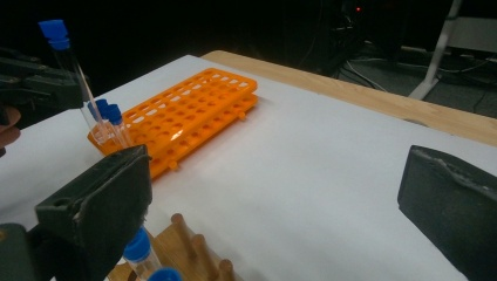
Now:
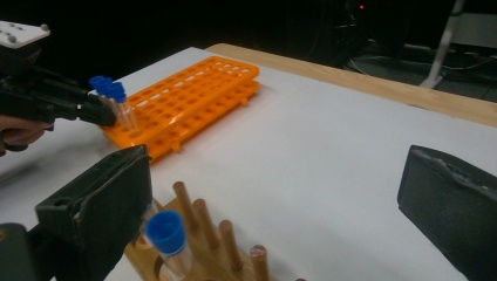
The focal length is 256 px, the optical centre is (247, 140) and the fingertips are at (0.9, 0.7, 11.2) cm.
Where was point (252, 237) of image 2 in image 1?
[252, 264]
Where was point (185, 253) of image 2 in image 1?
out of view
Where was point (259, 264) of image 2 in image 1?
out of view
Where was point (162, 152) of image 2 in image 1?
[159, 171]
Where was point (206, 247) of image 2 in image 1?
[205, 277]
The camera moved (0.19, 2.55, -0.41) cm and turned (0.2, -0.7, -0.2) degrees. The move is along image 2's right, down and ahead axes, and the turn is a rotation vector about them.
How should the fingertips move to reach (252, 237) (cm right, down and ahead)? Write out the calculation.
Match in image 1: (252, 264)
Lens distortion: small
Without the rotation = (252, 264) rotated by (-0.2, 0.7, 0.2) degrees = (255, 265)
Parallax in y = 265 - 237 = 28 px
Pixels from centre = 265 - 140 = 125 px
Depth = (focal length × move down - pixels from centre × move ahead) / parallax = (256 × 2.55 - 125 × (-0.41)) / 28 = (652.8 - (-51.25)) / 28 = 704.05 / 28 = 25.1 cm
Right of the camera = (x - centre x) × depth / focal length = (252 - 247) × 25.1 / 256 = 0.5 cm
Down from the camera = (y - centre y) × depth / focal length = (237 - 140) × 25.1 / 256 = 9.5 cm
Offset = (right, down, depth) - fingertips = (0.5, 9.5, 25.1) - (0.9, 0.7, 11.2) = (-0.4, 8.8, 13.9) cm
Would the fingertips close on that exact spot? no
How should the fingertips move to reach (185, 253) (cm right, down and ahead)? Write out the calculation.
Match in image 1: out of view, so can't triangulate
Estimated depth ≈ 13.1 cm
Right of the camera = (x - centre x) × depth / focal length = (185 - 247) × 13.1 / 256 = -3.2 cm
Down from the camera = (y - centre y) × depth / focal length = (253 - 140) × 13.1 / 256 = 5.8 cm
Offset = (right, down, depth) - fingertips = (-3.2, 5.8, 13.1) - (0.9, 0.7, 11.2) = (-4.1, 5.1, 1.9) cm
Would the fingertips close on that exact spot? no
